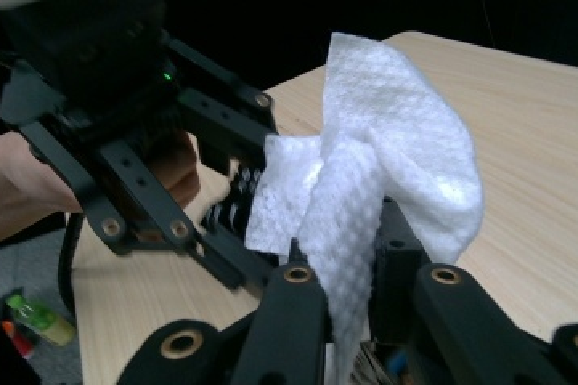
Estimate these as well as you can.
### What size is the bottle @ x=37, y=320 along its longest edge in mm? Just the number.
195

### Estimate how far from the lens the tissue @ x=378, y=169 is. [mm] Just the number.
90

